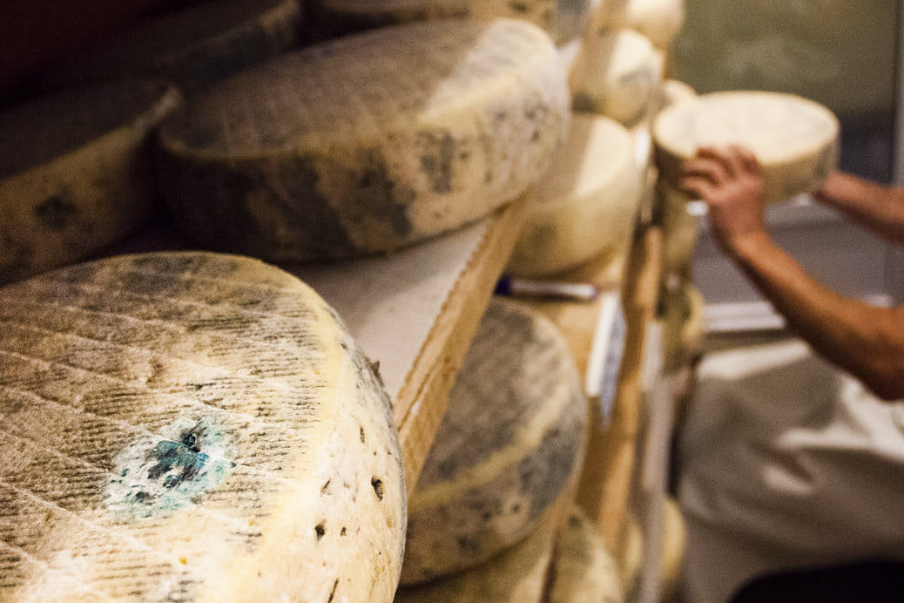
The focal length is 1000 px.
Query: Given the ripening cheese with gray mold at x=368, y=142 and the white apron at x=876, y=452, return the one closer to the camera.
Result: ripening cheese with gray mold
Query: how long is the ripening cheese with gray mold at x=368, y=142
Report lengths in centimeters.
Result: 23.5
